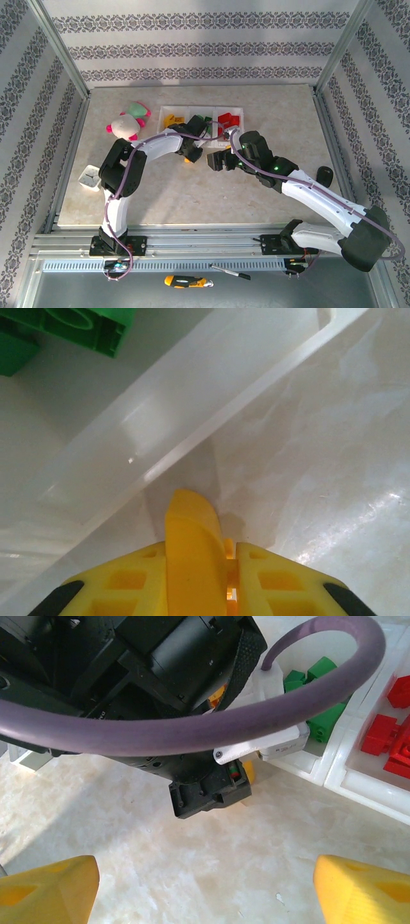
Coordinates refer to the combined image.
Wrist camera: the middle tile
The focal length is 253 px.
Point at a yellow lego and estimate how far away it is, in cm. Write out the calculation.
Position in the image: (192, 539)
Edge pixels: (165, 553), (225, 552)
Apparent span = √((225 − 165)² + (553 − 552)²) = 60 px
Physical span ≈ 1.8 cm
Depth = focal length × physical span / apparent span = 253 × 1.8 / 60 = 7.6 cm
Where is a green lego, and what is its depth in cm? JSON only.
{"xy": [77, 327], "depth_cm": 7.6}
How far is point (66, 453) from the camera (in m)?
0.06
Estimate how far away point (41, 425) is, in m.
0.11
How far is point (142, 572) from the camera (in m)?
0.07
